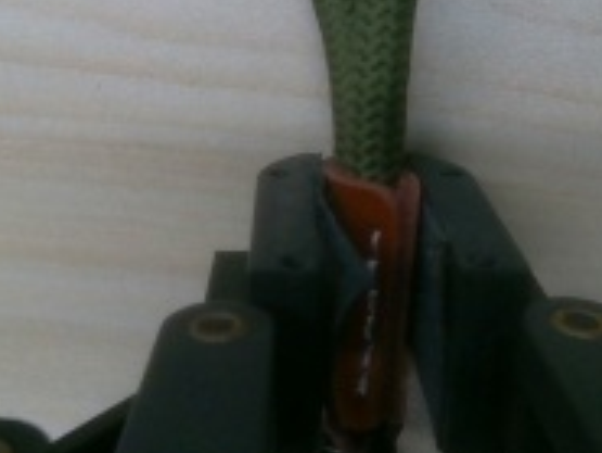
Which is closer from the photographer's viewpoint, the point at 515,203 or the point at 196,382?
the point at 196,382

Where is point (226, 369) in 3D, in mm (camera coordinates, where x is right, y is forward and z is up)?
(-7, 64, -13)

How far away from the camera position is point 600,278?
0.368ft

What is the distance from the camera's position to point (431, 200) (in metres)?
0.084

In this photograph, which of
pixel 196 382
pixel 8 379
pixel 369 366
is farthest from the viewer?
pixel 8 379

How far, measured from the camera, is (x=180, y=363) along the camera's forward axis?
65mm

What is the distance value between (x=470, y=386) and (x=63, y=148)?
8.0 cm

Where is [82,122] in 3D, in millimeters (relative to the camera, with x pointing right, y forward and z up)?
(-38, 121, 18)

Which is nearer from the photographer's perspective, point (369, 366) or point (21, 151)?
point (369, 366)

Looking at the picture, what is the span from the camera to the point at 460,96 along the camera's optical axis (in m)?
0.109

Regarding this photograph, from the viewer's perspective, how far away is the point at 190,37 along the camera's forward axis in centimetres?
11.4

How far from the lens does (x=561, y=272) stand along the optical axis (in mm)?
113

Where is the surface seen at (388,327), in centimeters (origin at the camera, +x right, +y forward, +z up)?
(1.1, 8.9, -1.2)

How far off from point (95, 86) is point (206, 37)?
0.070ft

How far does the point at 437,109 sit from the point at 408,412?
45 mm

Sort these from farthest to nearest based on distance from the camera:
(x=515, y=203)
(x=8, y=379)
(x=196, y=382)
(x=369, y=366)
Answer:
1. (x=8, y=379)
2. (x=515, y=203)
3. (x=369, y=366)
4. (x=196, y=382)

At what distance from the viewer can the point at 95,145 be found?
12.1 centimetres

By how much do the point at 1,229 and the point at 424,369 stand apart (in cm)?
8.3

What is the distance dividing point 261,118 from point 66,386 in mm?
62

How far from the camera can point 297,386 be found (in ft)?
0.259

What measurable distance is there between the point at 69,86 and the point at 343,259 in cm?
6.3

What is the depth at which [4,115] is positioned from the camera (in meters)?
0.123

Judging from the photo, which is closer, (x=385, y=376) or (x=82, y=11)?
(x=385, y=376)
